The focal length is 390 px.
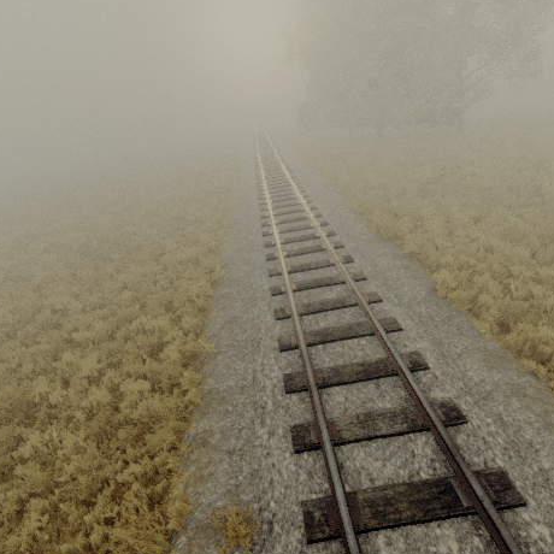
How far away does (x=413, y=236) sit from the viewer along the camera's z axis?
12600mm

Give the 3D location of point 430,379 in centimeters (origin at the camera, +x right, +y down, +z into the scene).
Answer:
(252, 169, 641)

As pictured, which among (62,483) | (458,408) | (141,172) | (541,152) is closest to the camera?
(458,408)

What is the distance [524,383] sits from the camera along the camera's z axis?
6.25 meters

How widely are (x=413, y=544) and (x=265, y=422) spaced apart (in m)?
2.65

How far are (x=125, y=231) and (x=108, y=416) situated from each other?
1397 centimetres

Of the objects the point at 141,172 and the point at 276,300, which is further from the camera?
the point at 141,172

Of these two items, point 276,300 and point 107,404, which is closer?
point 107,404

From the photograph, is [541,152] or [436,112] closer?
[541,152]

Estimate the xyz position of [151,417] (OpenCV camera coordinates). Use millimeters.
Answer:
(-2372, 2627, 7238)

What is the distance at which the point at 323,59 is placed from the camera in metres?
32.2

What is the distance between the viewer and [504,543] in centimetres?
402

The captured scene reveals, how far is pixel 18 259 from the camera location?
18182 millimetres

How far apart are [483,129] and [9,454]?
113 ft

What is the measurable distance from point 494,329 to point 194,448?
6.15 metres

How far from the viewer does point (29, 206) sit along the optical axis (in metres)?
31.2

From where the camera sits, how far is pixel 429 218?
1449 cm

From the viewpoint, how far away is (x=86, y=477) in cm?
591

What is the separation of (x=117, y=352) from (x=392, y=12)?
26657mm

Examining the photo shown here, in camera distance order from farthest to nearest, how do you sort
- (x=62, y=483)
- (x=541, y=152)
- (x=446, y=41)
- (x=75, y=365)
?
(x=446, y=41) > (x=541, y=152) > (x=75, y=365) > (x=62, y=483)

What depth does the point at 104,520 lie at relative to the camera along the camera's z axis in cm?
563

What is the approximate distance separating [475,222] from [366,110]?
24.9m
